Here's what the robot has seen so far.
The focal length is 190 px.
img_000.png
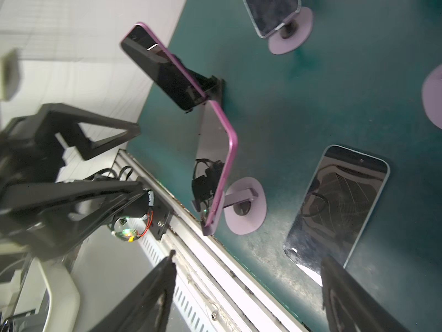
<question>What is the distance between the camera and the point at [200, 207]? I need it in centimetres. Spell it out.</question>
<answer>Twenty-six centimetres</answer>
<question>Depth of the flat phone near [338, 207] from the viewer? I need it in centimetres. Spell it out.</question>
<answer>Twenty centimetres</answer>
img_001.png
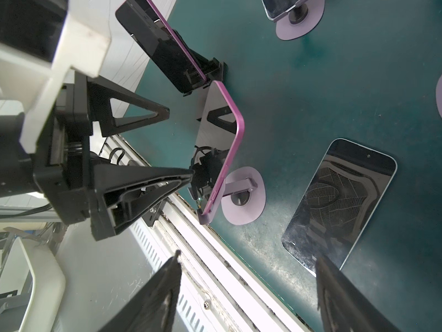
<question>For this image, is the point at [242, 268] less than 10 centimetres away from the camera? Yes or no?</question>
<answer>No</answer>
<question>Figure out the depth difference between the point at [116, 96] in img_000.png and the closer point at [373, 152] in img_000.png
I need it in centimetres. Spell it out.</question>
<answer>Forty-eight centimetres</answer>
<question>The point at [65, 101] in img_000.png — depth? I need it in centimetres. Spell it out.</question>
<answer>Sixty centimetres</answer>
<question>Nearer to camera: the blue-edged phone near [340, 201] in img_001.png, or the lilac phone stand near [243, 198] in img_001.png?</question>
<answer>The blue-edged phone</answer>
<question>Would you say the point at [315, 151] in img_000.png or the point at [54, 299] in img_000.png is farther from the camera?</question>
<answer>The point at [54, 299] in img_000.png</answer>
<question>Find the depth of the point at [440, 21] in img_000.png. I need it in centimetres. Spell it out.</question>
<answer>Seventeen centimetres</answer>
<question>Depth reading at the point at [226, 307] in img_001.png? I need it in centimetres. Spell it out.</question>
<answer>Twenty-seven centimetres</answer>
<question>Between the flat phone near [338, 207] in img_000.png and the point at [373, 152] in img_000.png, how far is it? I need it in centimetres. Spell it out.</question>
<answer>Seven centimetres</answer>
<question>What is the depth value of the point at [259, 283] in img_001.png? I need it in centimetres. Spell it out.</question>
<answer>Twenty-five centimetres</answer>
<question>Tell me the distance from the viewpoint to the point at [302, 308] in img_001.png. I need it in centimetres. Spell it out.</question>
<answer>Twenty-one centimetres</answer>
